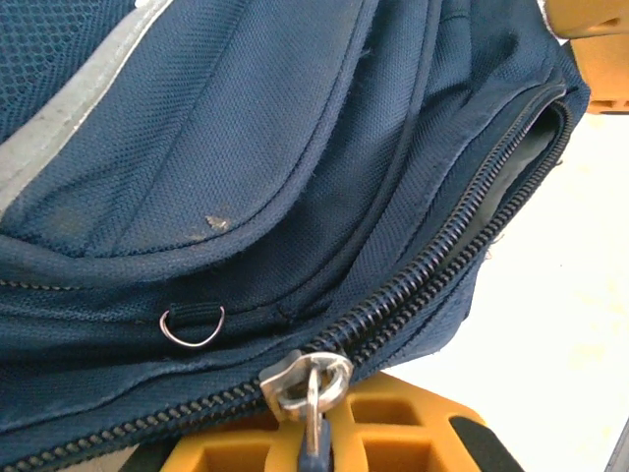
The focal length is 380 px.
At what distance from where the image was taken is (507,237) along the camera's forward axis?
216 millimetres

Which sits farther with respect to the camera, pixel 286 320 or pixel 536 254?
pixel 536 254

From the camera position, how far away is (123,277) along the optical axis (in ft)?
0.27

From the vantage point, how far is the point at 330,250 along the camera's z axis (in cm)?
10.1

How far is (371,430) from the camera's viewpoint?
6.0cm

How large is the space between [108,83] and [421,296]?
0.08 metres

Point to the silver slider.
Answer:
(308, 383)

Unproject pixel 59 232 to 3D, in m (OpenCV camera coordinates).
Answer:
(-0.052, 0.000, 0.079)

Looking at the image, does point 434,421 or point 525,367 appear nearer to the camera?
point 434,421

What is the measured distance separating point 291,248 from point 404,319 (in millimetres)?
42

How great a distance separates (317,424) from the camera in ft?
0.18

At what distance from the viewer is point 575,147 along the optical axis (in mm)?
267

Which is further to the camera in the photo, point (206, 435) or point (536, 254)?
point (536, 254)

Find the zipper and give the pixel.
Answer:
(461, 226)

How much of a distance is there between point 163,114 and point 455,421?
0.09 metres

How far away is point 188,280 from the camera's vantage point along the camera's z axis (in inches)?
3.74

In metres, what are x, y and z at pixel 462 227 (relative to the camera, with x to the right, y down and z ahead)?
(0.030, -0.001, 0.076)

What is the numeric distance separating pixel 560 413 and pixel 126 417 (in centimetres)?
21.5

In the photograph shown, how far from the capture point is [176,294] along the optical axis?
0.09 metres
